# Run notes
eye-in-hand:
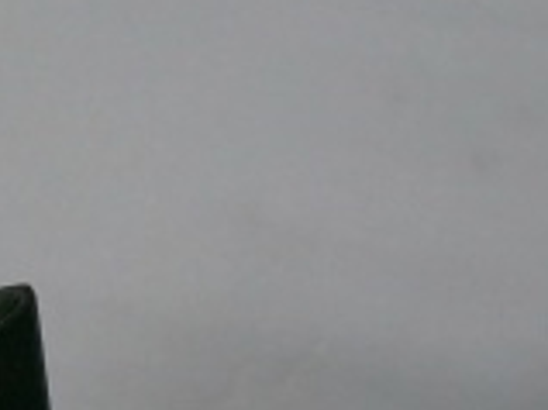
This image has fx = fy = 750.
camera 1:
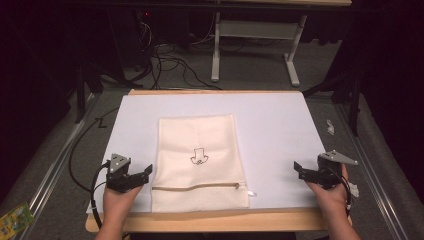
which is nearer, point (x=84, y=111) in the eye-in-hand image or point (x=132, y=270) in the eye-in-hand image Point (x=132, y=270) in the eye-in-hand image.
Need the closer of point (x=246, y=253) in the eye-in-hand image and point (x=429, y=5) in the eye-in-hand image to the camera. Point (x=246, y=253) in the eye-in-hand image.
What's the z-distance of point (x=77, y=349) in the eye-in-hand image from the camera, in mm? Around 154 mm.
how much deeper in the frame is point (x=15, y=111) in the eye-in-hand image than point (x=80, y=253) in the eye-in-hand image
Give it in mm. Around 35 mm.
